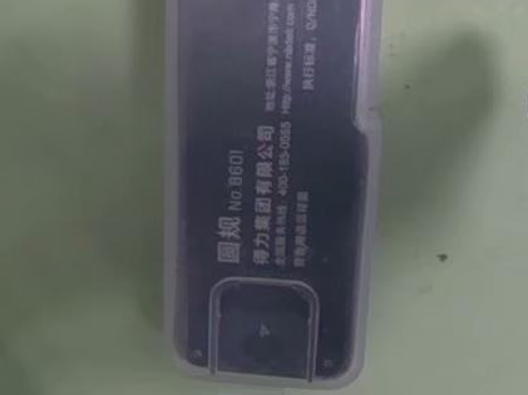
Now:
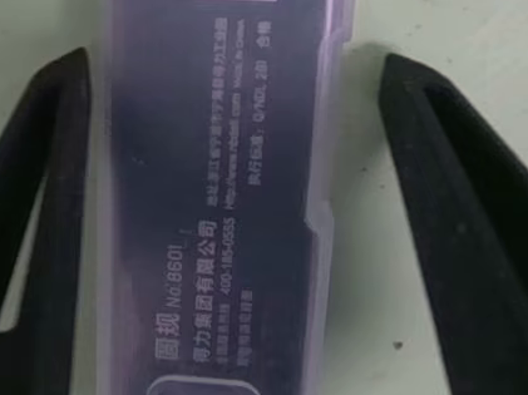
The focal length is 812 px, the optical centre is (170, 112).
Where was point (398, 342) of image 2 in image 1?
[442, 255]
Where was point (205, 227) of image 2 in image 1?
[263, 132]
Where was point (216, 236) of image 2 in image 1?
[273, 140]
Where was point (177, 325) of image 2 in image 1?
[238, 228]
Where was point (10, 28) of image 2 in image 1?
out of view
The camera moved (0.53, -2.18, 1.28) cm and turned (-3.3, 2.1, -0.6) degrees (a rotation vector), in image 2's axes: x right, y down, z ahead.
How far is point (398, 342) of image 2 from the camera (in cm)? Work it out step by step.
Match in image 1: (442, 255)
Lens distortion: small
Corrected for the turn = (442, 255) rotated by (3.3, -2.1, 0.6) degrees = (406, 208)
Parallax in y = 208 - 342 = -134 px
Pixels from centre = 208 - 112 = 96 px
Depth = (focal length × move down - pixels from centre × move ahead) / parallax = (812 × (-2.18) - 96 × 1.28) / (-134) = (-1770.16 - 122.88) / (-134) = -1893.04 / (-134) = 14.1 cm
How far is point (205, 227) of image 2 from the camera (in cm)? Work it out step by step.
Match in image 1: (263, 132)
Lens distortion: small
Corrected for the turn = (263, 132) rotated by (3.3, -2.1, 0.6) degrees = (233, 86)
Parallax in y = 86 - 227 = -141 px
Pixels from centre = 86 - 112 = -26 px
Depth = (focal length × move down - pixels from centre × move ahead) / parallax = (812 × (-2.18) - (-26) × 1.28) / (-141) = (-1770.16 - (-33.28)) / (-141) = -1736.88 / (-141) = 12.3 cm
